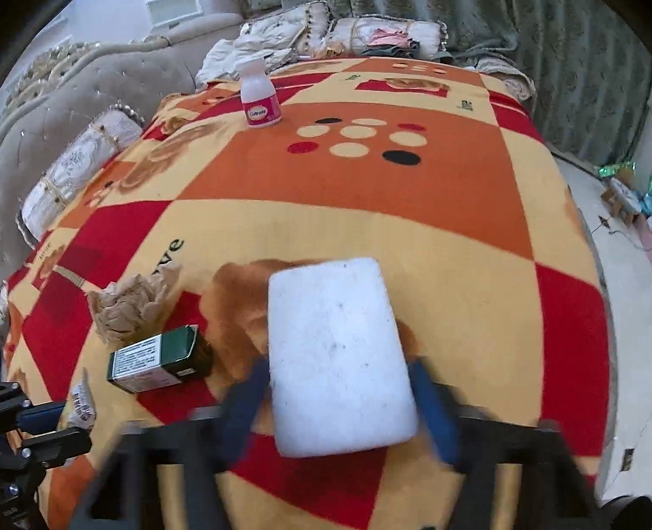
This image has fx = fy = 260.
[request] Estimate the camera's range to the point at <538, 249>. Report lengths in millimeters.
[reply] 149 millimeters
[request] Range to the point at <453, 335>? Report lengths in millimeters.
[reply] 125 millimeters
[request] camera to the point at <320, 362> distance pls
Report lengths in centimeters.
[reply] 9.8 centimeters
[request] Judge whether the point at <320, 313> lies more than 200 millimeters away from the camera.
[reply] No
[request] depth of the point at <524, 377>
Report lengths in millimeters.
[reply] 102 millimeters
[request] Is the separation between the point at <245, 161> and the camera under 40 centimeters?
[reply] Yes
